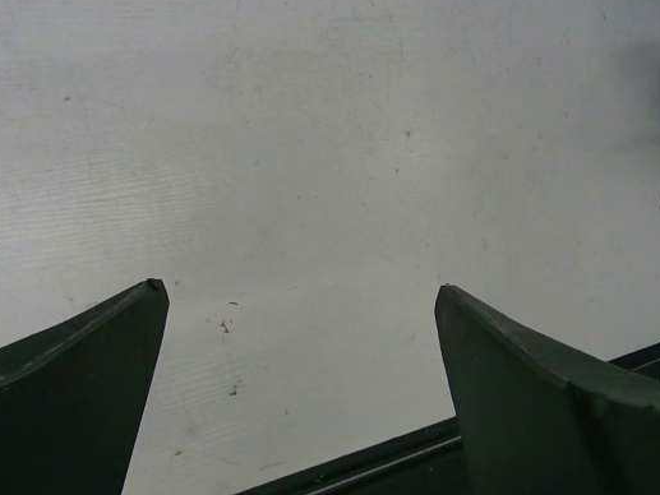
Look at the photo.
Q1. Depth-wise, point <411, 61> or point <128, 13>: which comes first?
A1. Point <128, 13>.

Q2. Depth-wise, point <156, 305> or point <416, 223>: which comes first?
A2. Point <156, 305>.

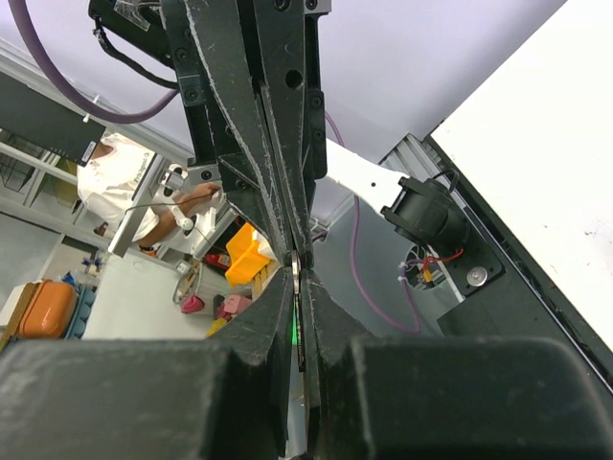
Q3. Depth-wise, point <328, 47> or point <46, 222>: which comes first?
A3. Point <328, 47>.

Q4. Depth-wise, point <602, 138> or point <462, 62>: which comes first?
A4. Point <602, 138>.

